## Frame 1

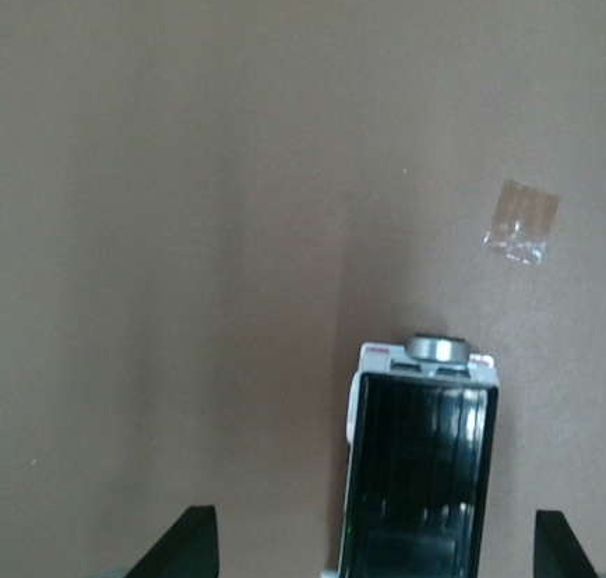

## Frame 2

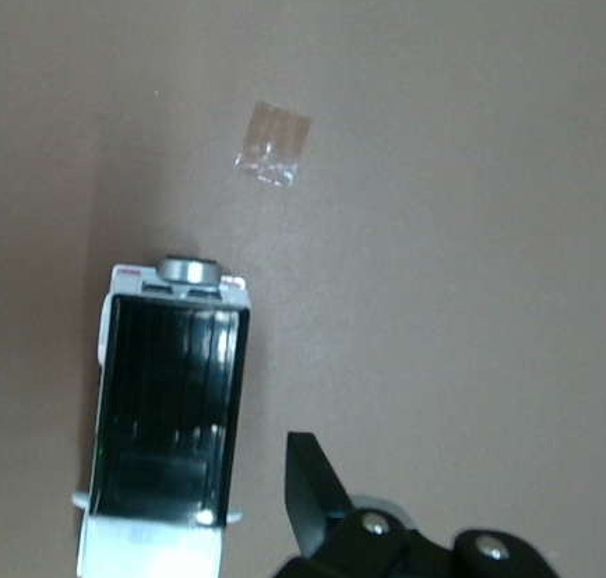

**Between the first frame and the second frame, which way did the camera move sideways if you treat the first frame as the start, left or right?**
Right.

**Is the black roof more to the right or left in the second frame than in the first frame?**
Left.

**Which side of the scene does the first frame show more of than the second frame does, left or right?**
Left.

